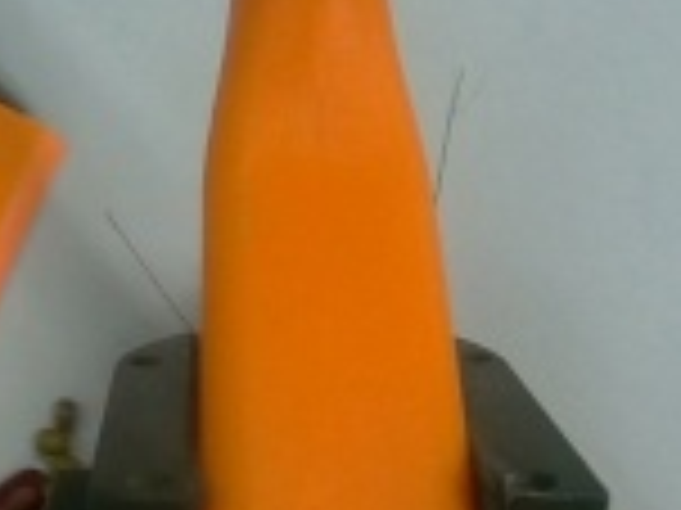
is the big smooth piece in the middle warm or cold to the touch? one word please unknown
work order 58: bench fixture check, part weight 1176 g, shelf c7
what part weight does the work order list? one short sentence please the work order lists a part weight of 1176 g.
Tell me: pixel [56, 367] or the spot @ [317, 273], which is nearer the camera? The spot @ [317, 273]
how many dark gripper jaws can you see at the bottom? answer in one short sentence there are two dark jaws, one on each side.
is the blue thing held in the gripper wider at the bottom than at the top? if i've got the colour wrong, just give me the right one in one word orange
